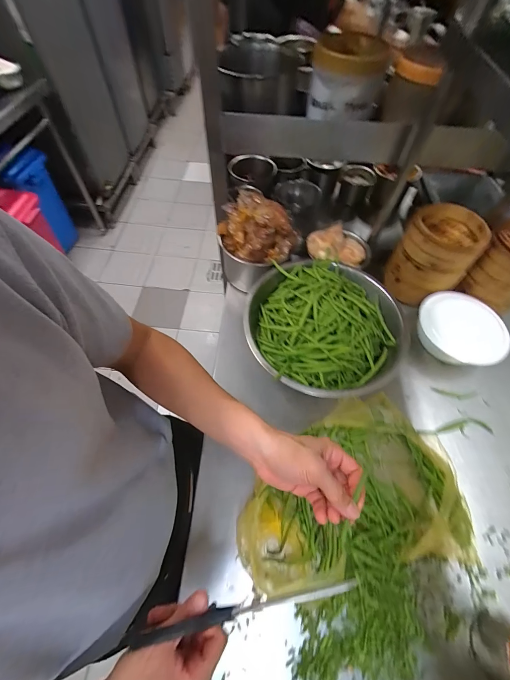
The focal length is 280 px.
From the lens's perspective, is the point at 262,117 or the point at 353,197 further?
the point at 353,197

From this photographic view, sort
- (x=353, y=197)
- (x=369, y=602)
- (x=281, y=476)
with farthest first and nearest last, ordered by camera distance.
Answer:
(x=353, y=197) > (x=369, y=602) > (x=281, y=476)

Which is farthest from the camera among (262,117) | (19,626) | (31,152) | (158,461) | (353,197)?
(31,152)

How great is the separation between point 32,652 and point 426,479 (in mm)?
589

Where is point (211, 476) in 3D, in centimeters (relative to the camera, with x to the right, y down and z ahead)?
(-8.2, 25.9, 53.1)

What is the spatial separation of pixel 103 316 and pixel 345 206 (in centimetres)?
103.9

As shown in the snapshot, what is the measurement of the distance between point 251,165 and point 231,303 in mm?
631

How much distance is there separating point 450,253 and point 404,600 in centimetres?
66.3

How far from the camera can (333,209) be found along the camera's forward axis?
1072 mm

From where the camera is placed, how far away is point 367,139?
0.601m

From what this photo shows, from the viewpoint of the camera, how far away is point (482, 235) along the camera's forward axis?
2.039ft

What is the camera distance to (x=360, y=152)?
627 mm

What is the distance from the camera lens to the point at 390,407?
59.6cm

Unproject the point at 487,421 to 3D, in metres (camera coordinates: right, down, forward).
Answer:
(0.498, 0.175, 0.600)

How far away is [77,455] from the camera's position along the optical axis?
23.8 centimetres

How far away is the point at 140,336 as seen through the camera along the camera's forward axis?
38.7 cm

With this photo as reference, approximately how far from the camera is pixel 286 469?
0.306 meters

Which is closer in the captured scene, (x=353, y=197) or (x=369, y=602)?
(x=369, y=602)

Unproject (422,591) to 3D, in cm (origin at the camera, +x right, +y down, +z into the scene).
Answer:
(27.3, 40.8, 45.5)

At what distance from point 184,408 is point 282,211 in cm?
49.5

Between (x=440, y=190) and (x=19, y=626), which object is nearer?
(x=19, y=626)

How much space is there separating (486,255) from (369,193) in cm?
54.2

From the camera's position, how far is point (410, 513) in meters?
0.496
